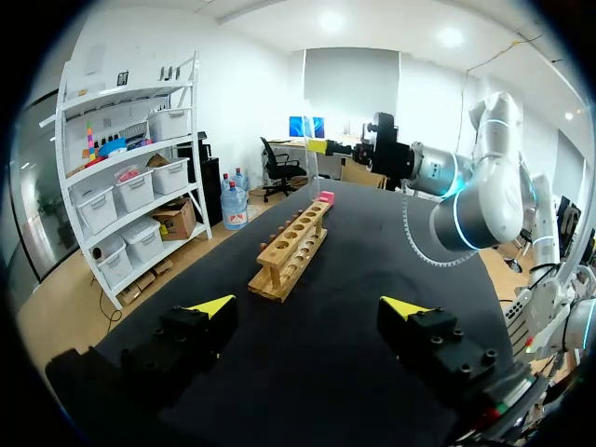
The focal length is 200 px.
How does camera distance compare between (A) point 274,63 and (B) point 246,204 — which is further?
(A) point 274,63

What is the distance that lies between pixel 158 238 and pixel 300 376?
4.992ft

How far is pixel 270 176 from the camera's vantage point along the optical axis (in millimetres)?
2334

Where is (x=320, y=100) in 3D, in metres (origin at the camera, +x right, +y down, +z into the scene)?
(0.223, -2.068, 2.703)

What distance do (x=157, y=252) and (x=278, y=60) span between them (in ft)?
10.54

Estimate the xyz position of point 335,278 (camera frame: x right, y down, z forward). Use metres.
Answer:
(0.054, 0.097, 0.358)

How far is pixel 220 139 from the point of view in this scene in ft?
6.95

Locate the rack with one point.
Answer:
[293, 250]

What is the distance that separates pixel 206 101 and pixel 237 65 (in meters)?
0.71

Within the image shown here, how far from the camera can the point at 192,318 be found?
67 mm

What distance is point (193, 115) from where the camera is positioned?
1178 mm

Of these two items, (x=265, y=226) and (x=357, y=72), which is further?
(x=357, y=72)

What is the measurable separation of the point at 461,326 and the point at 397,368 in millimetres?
159

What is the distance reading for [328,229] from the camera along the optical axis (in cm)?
52.1

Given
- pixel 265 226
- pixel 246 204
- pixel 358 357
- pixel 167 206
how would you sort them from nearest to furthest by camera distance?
pixel 358 357 < pixel 265 226 < pixel 167 206 < pixel 246 204

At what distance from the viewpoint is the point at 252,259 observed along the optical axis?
396 millimetres

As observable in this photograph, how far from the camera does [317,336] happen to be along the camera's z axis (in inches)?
9.81

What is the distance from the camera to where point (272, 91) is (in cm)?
255.2
